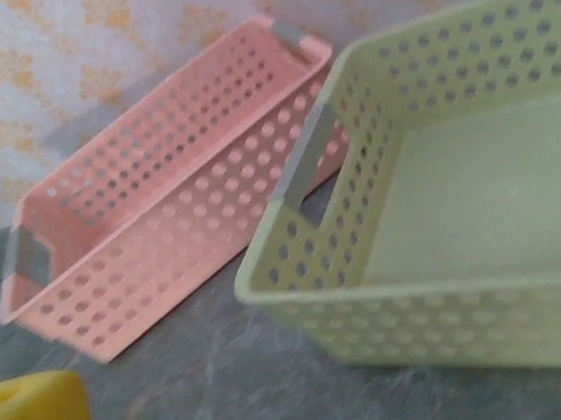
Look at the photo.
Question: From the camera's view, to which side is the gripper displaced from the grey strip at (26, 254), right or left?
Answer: Right

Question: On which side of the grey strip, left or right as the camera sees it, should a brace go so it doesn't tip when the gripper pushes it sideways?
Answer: Left

